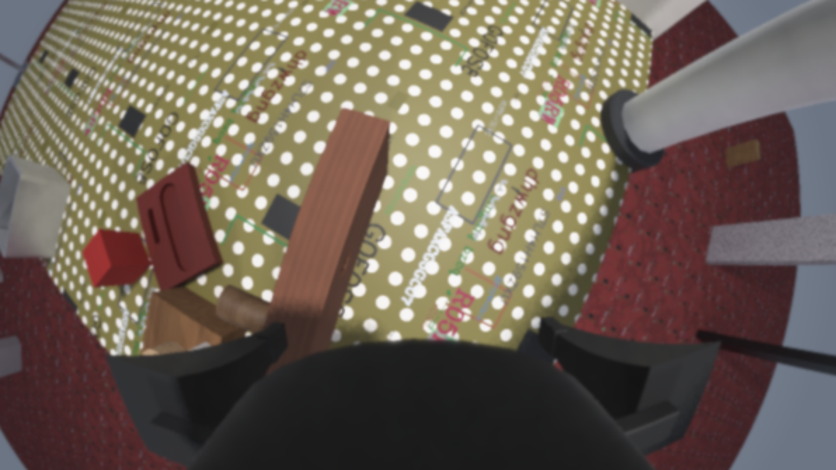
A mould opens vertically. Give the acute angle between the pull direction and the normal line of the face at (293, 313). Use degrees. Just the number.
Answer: 0
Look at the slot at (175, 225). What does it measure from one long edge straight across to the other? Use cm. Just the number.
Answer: 2.2
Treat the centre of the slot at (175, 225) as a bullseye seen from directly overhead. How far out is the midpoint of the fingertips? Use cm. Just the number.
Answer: 19.9
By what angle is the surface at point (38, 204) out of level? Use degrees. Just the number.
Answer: 90
